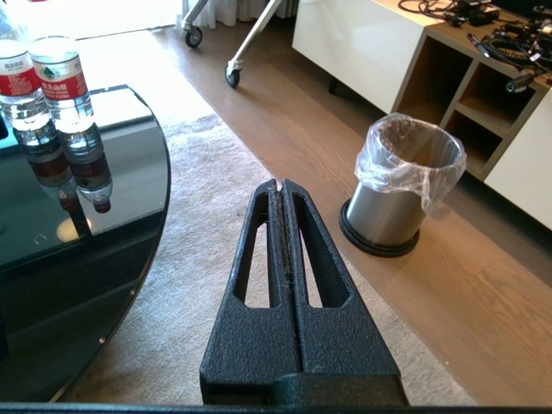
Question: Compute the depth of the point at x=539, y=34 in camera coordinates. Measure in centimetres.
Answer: 110.8 centimetres

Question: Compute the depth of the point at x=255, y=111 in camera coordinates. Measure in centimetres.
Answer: 148.8 centimetres

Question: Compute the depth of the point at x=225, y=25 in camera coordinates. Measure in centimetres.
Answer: 203.4 centimetres

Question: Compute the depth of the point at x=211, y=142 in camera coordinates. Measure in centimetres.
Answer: 129.3 centimetres

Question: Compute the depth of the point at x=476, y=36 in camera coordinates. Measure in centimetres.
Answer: 109.2 centimetres

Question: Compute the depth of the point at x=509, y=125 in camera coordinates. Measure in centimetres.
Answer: 105.1 centimetres

